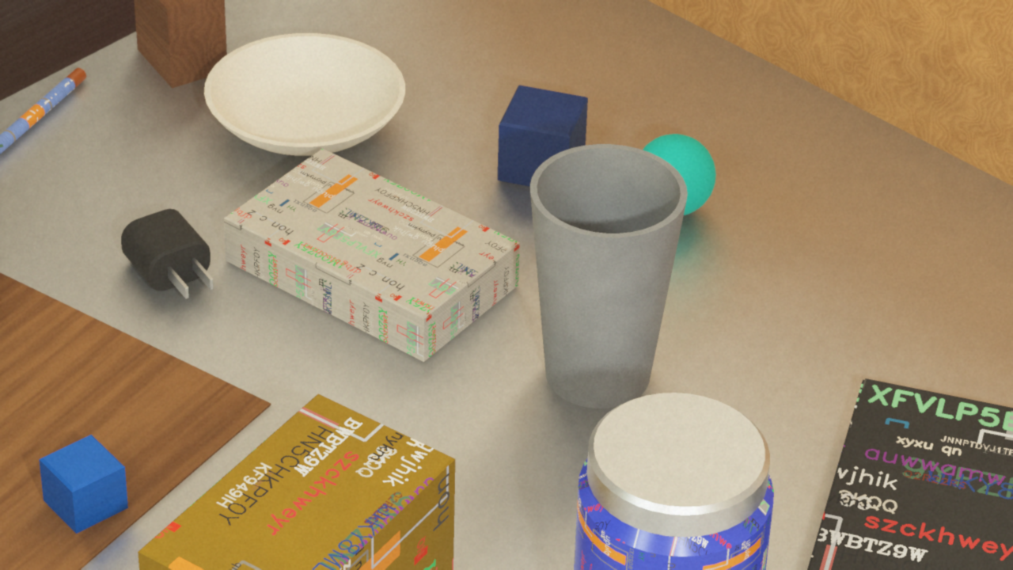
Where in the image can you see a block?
(538, 131)

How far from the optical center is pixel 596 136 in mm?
1421

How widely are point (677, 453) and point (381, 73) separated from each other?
17.27 inches

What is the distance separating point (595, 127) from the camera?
1.427 m

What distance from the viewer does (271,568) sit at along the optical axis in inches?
41.99

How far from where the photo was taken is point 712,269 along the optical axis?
52.69 inches

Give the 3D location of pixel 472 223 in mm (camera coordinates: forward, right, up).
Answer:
(1317, -16, 29)

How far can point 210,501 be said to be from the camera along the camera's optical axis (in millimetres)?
1095

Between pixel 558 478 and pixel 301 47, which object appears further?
pixel 301 47

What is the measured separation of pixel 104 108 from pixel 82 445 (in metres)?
0.289

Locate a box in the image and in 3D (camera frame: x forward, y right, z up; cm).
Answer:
(372, 253), at (129.8, -6.2, 1.4)

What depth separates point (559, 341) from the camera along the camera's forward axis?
1.238 meters

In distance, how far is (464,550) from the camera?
1184 mm

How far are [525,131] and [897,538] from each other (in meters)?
0.311

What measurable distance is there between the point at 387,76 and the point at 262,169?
0.085 m

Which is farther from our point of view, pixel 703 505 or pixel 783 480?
pixel 783 480

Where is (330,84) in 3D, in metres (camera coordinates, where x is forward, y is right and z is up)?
(1.442, -0.090, 0.103)

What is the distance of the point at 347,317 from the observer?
4.253 feet
